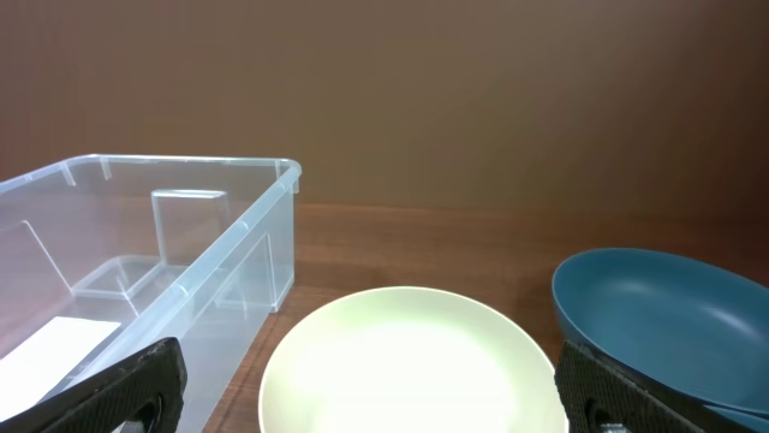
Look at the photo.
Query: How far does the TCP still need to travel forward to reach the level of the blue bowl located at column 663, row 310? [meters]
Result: The blue bowl located at column 663, row 310 is 0.241 m ahead.
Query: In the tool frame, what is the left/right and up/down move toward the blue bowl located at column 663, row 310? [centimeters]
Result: It's 28.1 cm to the right and 17.6 cm down.
